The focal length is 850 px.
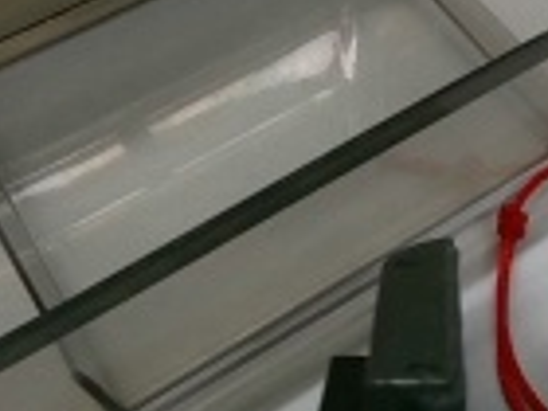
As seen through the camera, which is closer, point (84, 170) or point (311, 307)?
point (311, 307)

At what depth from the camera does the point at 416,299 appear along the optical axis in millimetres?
80

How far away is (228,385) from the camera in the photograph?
4.51 inches

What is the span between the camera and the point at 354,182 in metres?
0.095

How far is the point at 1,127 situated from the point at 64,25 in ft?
0.068

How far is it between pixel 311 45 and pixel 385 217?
4.5 cm

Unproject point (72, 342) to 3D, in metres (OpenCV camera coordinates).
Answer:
(-0.019, 0.014, 0.090)

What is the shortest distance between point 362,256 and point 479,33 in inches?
1.80

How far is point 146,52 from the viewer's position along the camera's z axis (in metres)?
0.147

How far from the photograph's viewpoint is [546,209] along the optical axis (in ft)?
0.399

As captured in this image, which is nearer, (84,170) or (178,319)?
(178,319)

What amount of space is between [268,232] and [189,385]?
0.031 m

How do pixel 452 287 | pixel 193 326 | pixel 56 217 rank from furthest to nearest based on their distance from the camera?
1. pixel 56 217
2. pixel 193 326
3. pixel 452 287

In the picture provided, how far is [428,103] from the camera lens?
93 mm

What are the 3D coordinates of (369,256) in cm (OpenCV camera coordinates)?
(1.3, 0.7, 11.5)

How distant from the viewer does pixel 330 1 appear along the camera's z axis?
147 millimetres

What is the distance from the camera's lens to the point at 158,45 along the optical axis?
0.147 m

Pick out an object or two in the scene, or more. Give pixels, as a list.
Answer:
- smoky clear drawer box (209, 119)
